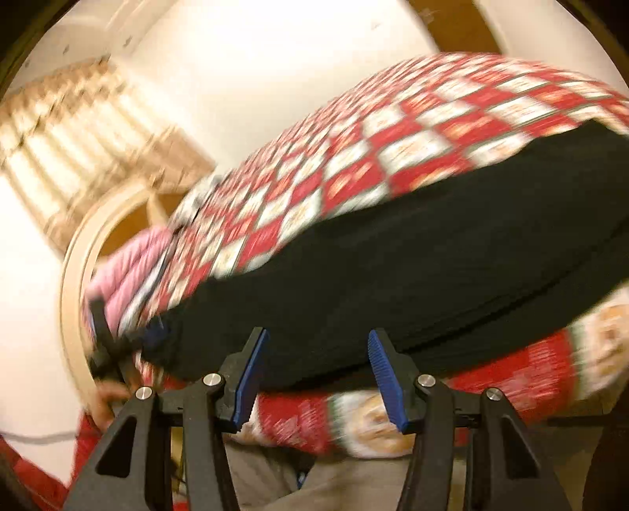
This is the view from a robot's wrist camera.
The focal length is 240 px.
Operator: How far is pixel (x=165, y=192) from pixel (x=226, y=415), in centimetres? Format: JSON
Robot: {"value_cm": 179.8}
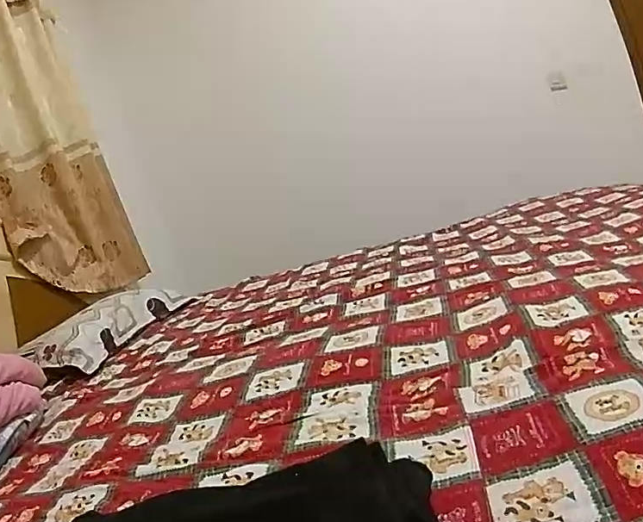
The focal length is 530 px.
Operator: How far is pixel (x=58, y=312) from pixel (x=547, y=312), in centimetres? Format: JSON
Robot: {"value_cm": 141.2}
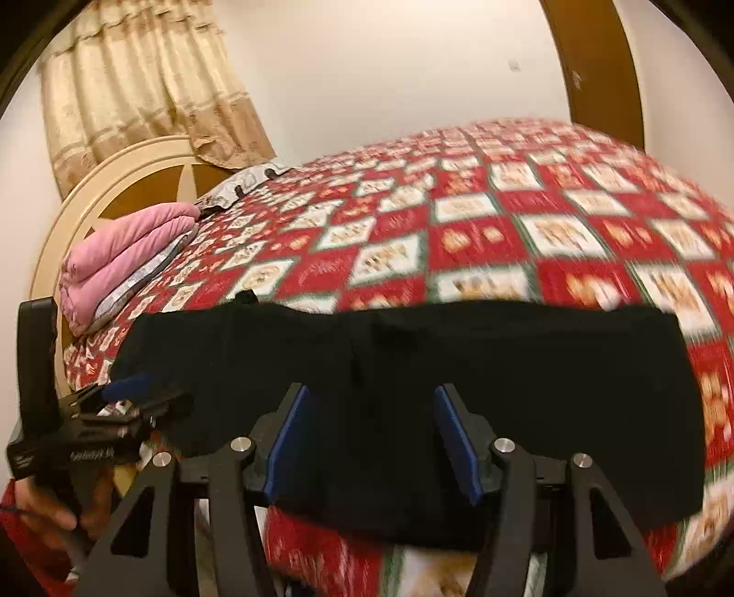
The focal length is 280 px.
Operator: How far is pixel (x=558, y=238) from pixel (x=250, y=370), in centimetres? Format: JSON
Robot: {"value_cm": 30.0}
